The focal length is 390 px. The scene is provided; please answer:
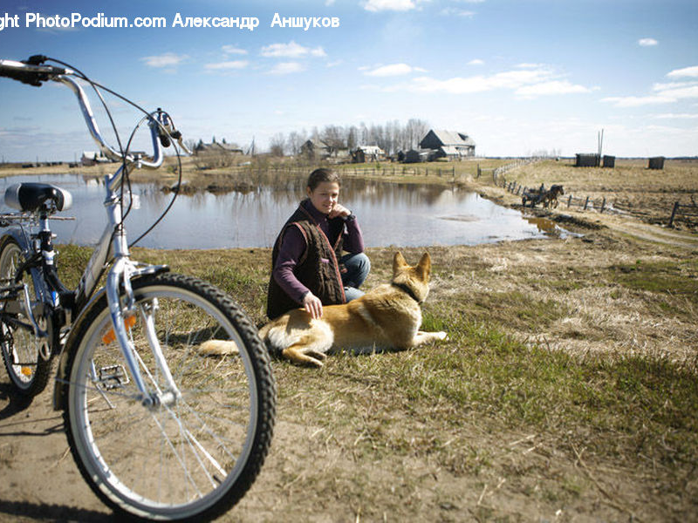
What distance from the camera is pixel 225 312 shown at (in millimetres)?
1874

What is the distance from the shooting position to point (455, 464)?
2.35 m

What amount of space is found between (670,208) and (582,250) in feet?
62.4

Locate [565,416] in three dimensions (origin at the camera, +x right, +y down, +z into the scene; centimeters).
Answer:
(153, 110, 281)

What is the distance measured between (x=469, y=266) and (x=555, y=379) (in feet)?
24.5

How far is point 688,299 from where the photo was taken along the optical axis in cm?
678

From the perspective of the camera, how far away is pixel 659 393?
3.13m

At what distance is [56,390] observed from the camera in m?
2.07

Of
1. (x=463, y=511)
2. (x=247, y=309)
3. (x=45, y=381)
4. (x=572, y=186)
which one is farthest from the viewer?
(x=572, y=186)

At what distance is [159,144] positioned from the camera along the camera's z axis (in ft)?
7.73

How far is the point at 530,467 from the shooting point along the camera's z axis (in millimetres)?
2330

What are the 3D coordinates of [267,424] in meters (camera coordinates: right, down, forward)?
(-0.39, 0.77, 1.84)

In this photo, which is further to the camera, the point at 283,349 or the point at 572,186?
the point at 572,186

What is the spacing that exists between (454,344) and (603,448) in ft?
6.20

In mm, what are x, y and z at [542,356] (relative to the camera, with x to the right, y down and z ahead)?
(1923, 945, 3962)

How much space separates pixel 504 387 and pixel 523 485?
107cm

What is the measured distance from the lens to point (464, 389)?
314cm

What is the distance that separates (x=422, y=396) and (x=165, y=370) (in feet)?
6.49

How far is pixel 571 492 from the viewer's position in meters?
2.14

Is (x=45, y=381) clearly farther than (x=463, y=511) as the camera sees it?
Yes

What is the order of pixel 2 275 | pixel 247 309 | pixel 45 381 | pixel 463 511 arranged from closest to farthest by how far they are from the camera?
pixel 463 511, pixel 45 381, pixel 2 275, pixel 247 309

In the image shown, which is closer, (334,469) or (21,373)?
(334,469)

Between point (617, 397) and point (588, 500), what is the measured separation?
129 centimetres
